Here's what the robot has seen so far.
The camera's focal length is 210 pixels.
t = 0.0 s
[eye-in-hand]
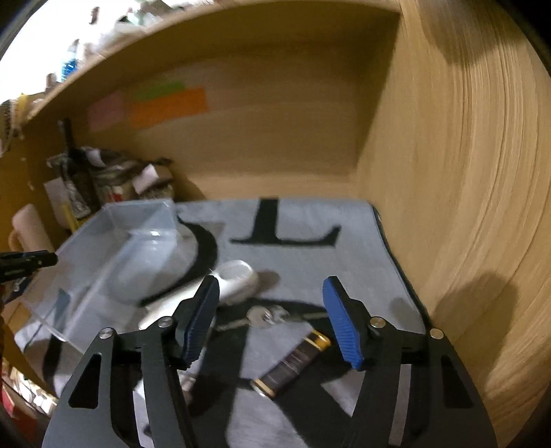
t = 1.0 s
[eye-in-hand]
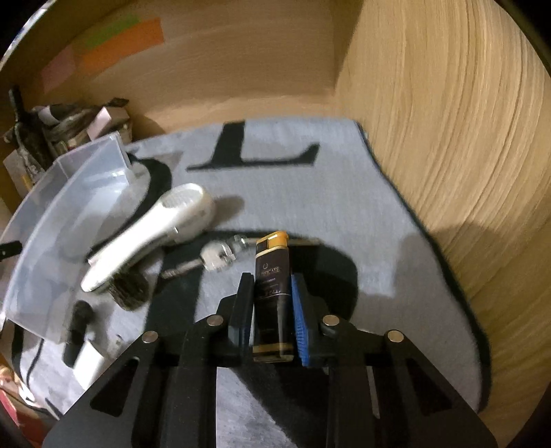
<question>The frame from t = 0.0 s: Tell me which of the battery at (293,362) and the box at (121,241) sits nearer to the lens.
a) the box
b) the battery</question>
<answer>b</answer>
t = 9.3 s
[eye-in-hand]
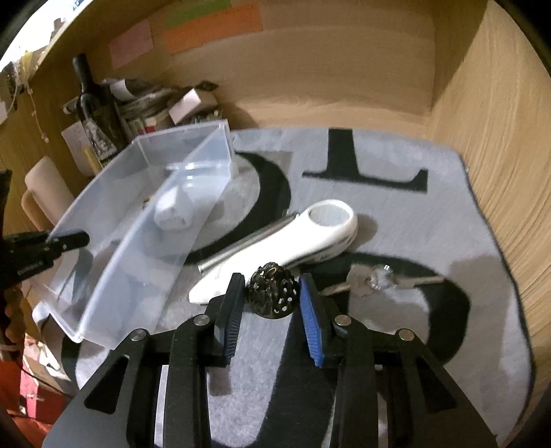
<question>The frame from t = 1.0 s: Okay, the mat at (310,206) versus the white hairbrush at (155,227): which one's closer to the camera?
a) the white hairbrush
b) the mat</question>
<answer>a</answer>
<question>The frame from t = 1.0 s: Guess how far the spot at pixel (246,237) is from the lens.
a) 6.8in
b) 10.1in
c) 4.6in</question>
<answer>a</answer>
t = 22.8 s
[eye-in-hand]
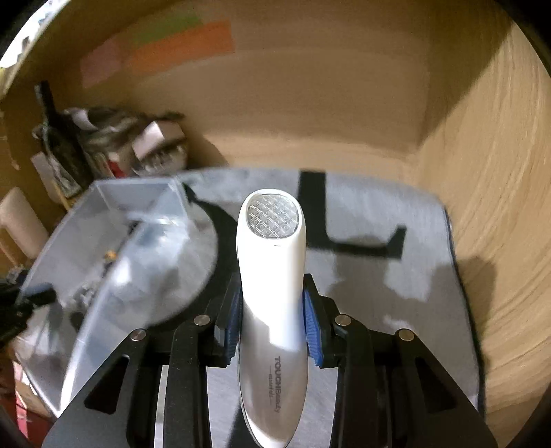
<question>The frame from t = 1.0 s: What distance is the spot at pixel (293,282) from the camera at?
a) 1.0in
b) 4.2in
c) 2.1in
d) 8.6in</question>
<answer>b</answer>
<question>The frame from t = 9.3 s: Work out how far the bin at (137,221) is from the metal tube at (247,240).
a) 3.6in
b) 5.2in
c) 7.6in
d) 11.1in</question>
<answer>a</answer>
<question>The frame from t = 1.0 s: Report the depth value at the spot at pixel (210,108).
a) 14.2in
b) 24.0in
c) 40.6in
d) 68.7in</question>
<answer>a</answer>
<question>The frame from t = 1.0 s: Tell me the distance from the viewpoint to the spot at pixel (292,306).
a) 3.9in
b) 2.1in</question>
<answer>a</answer>
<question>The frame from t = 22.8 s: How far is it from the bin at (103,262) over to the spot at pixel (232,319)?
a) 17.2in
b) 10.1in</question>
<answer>b</answer>
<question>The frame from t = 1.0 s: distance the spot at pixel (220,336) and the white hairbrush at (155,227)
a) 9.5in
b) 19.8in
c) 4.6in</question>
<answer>c</answer>
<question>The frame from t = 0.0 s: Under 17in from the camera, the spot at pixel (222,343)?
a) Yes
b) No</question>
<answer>a</answer>
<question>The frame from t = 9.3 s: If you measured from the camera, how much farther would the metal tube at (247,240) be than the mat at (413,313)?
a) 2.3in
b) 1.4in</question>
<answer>a</answer>
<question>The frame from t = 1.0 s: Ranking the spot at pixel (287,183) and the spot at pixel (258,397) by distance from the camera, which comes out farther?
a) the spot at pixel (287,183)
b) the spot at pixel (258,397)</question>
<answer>a</answer>
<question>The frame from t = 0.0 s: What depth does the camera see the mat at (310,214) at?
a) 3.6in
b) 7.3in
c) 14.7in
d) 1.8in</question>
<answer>c</answer>
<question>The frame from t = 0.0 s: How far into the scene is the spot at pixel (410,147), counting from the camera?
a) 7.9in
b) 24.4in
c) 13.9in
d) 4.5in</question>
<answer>a</answer>
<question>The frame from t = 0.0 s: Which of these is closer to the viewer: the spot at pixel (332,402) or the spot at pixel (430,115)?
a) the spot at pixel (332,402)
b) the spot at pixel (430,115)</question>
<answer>a</answer>
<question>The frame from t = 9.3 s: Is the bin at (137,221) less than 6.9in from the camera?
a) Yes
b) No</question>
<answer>a</answer>
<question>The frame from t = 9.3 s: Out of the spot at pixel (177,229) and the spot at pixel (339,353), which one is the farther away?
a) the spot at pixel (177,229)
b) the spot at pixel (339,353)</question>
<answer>a</answer>
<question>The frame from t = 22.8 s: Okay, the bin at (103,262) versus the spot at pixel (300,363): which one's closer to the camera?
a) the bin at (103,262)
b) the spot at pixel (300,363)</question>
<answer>b</answer>
